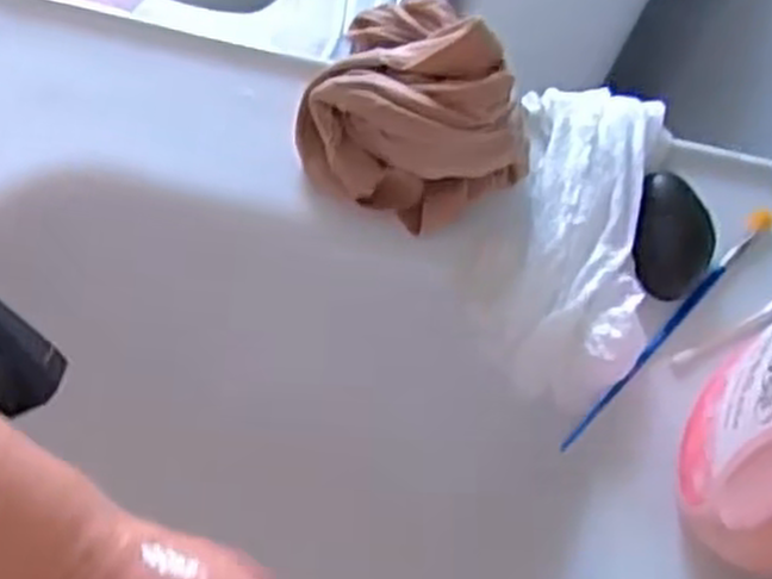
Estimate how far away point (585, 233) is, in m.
0.440
